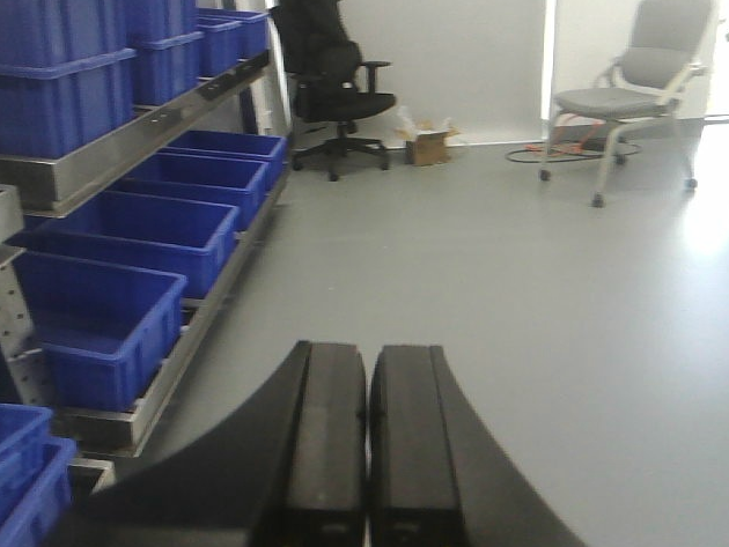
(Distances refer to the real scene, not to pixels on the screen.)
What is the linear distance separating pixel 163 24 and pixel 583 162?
2573 millimetres

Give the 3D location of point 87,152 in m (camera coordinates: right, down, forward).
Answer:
(-0.559, -0.245, 1.140)

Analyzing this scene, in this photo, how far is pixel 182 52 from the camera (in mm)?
1504

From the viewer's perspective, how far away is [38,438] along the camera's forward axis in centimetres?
98.3

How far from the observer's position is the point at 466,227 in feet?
8.484

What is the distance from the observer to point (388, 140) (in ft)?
12.456

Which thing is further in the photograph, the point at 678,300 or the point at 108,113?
the point at 678,300

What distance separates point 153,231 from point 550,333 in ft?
4.394

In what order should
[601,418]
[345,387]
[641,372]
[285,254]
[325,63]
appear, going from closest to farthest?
[345,387]
[601,418]
[641,372]
[285,254]
[325,63]

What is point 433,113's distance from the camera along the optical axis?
3.742m

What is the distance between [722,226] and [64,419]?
2.450 metres

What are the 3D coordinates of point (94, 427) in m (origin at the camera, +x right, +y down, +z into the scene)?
(-0.572, 0.325, 1.222)

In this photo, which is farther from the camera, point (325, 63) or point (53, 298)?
point (325, 63)

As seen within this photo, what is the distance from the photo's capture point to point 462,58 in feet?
11.754

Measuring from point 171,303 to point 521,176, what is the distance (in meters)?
2.287

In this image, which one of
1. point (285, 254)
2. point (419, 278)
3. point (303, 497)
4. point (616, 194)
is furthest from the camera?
point (616, 194)

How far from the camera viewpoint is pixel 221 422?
0.094m

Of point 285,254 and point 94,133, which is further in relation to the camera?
point 285,254

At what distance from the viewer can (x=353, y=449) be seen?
9.1cm

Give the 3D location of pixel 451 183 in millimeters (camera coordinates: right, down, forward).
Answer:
(480, -498, 3147)

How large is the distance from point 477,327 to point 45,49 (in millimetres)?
1392

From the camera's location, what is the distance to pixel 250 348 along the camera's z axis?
185.2cm

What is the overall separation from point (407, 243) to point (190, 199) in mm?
932
